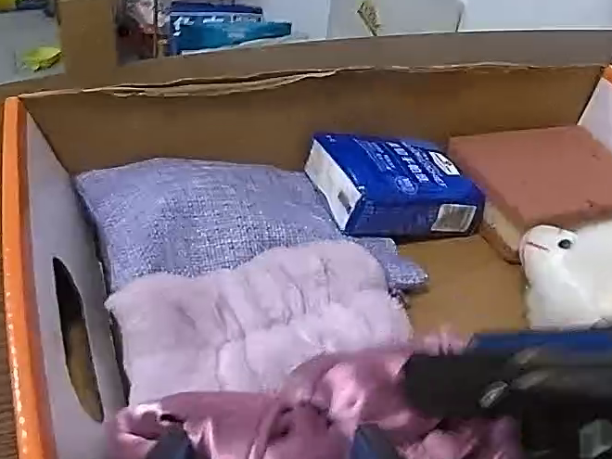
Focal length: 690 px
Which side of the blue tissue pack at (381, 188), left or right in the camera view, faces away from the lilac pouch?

Right

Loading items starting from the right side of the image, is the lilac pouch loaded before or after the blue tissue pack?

After

